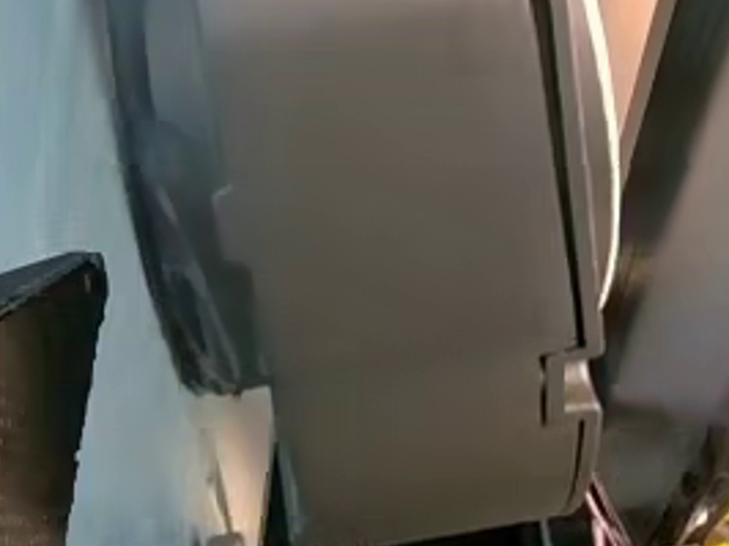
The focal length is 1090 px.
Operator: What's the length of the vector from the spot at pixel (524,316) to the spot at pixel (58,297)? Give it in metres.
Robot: around 0.041 metres
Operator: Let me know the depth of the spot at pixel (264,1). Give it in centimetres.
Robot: around 8.5 centimetres
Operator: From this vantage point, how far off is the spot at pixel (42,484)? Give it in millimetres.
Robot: around 91 millimetres
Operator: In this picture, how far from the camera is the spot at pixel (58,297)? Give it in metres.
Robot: around 0.095 metres
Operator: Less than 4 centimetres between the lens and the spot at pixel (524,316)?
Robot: no
